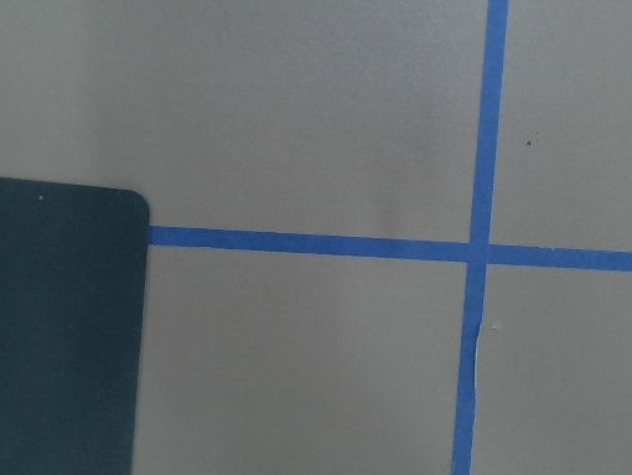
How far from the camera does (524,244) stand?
29.1 centimetres

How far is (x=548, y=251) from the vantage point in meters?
0.290

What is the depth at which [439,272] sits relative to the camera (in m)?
0.293

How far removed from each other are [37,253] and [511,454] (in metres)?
0.270

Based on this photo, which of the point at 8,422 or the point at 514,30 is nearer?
the point at 514,30

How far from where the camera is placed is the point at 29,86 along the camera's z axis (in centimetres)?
29.8

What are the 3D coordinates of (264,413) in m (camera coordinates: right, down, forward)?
(-0.027, 0.093, 0.301)

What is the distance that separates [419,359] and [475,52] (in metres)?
0.158

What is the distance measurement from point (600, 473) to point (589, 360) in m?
0.061

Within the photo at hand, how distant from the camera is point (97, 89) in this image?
29.6 centimetres

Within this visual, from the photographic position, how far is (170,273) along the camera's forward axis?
299mm

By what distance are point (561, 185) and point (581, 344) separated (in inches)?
3.26

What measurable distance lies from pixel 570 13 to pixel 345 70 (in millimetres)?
115

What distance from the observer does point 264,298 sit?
0.298 metres

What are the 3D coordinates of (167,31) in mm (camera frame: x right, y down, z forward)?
(-75, -104, 293)

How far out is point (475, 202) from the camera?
0.291m

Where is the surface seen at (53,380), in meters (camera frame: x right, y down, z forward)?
(-0.139, 0.076, 0.304)

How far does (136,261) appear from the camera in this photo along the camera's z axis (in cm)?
29.9

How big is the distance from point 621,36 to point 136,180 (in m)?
0.255
